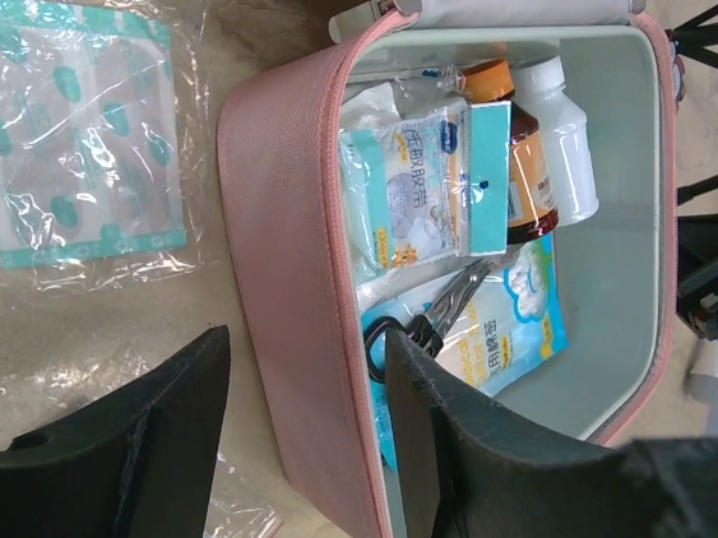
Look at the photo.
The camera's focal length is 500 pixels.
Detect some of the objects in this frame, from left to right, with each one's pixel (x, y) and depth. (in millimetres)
- clear plastic bag: [422, 82]; 253 mm
- black-handled scissors: [429, 329]; 279 mm
- blue plastic packet: [513, 324]; 319 mm
- brown glass bottle: [533, 214]; 278 mm
- white plastic bottle: [538, 86]; 286 mm

